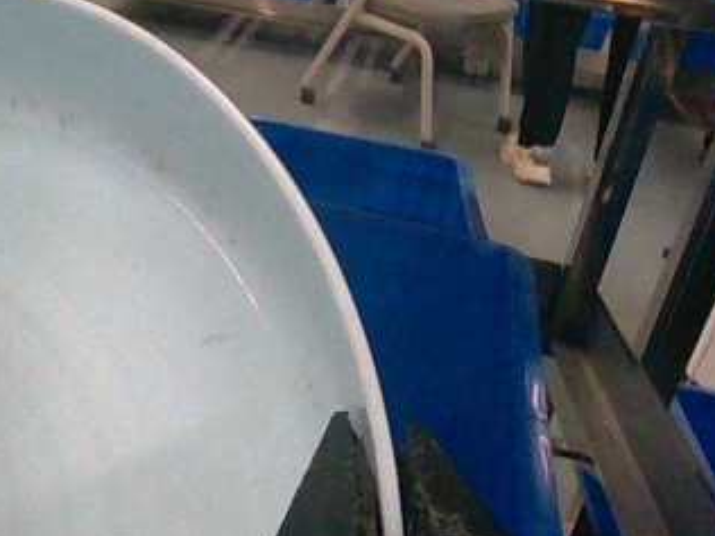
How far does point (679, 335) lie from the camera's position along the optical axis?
102.1 centimetres

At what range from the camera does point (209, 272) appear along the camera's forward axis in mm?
120

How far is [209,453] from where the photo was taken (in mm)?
114

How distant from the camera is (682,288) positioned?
100.9cm

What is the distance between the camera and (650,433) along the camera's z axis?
0.788m

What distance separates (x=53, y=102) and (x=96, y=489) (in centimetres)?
5.6

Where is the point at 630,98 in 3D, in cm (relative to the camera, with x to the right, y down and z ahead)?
(27.1, -17.1, 92.6)

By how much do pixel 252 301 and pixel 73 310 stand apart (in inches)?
1.16

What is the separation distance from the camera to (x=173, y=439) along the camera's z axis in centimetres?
11.7

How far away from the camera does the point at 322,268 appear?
9.4 cm

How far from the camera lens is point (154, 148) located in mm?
122

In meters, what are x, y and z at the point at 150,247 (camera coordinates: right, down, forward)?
(-0.029, -0.003, 0.124)

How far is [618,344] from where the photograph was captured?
3.044ft

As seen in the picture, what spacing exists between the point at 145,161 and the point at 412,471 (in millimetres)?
61

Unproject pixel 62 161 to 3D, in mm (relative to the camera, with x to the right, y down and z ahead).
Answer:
(-44, -16, 133)
